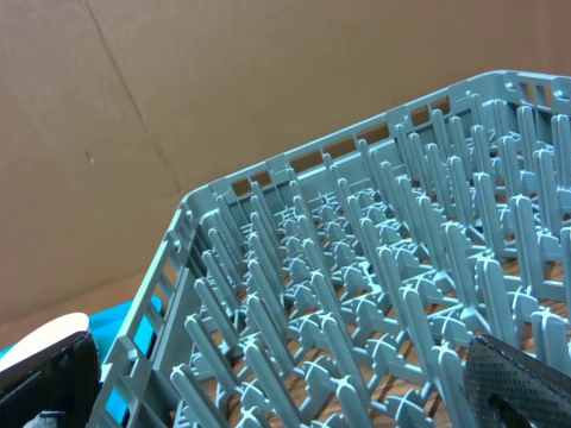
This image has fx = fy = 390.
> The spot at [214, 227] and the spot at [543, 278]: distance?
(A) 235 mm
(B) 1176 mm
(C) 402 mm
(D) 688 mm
(C)
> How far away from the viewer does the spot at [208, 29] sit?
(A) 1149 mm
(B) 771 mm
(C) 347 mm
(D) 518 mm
(D)
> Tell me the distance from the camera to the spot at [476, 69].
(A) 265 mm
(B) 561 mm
(B)
